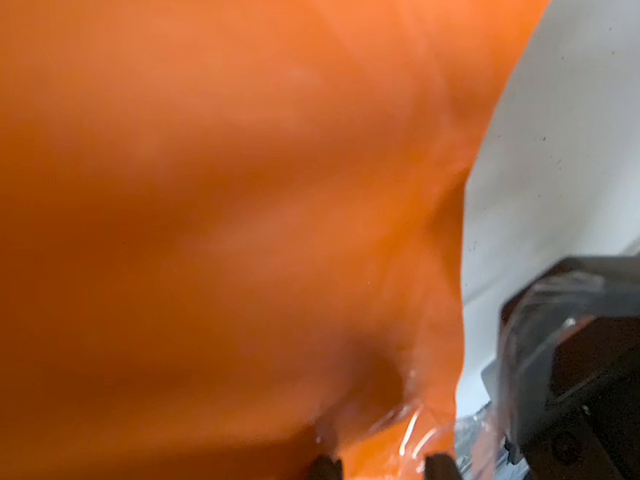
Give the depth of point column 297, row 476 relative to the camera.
6.2 inches
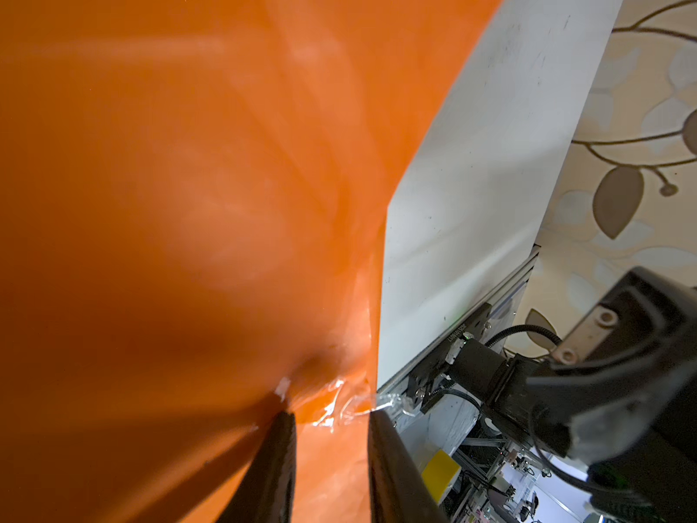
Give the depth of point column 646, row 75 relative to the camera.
16.6 inches
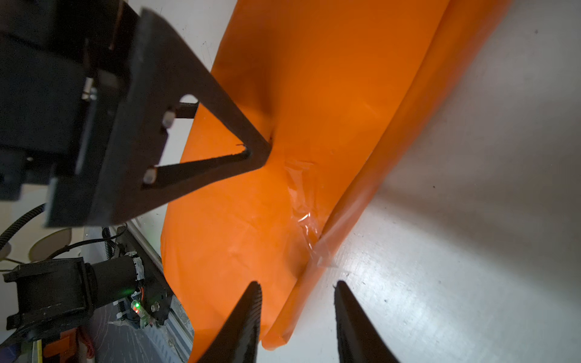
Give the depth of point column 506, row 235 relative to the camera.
4.9 inches
